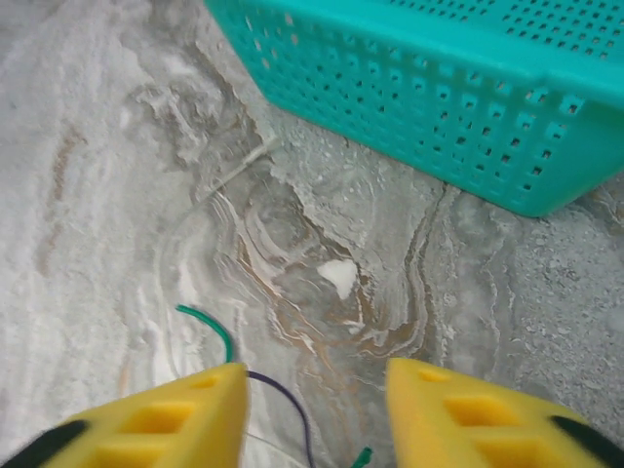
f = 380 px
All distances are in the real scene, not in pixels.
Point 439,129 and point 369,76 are 1.5 inches apart.
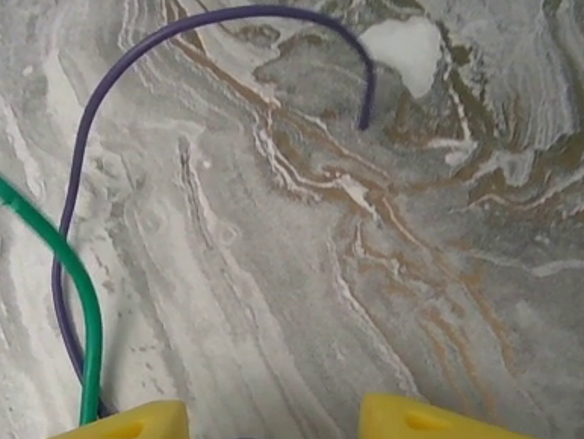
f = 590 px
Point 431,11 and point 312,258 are 2.6 inches apart.
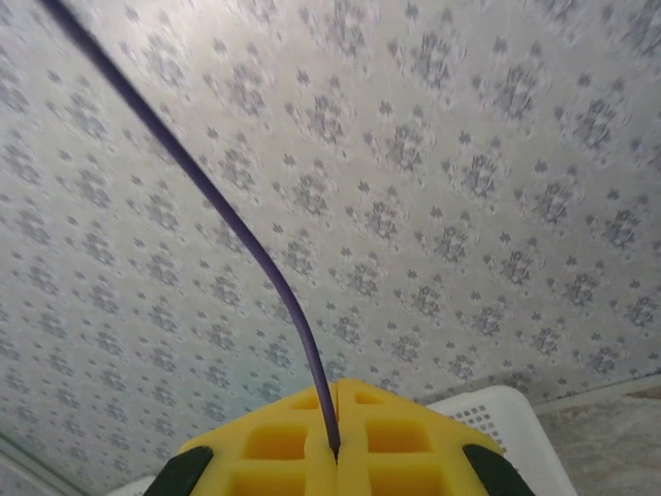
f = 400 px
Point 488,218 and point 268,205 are 9.9 inches apart.
